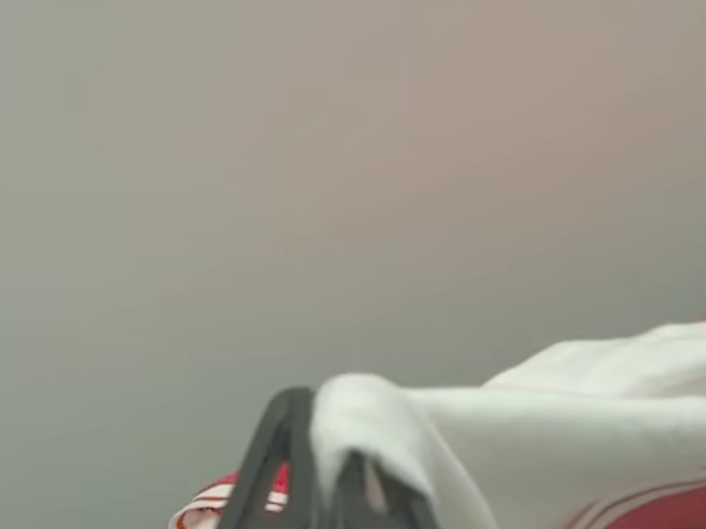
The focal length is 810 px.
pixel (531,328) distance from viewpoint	60.7 centimetres
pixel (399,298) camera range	57.2 centimetres
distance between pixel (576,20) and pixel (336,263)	20.9 centimetres
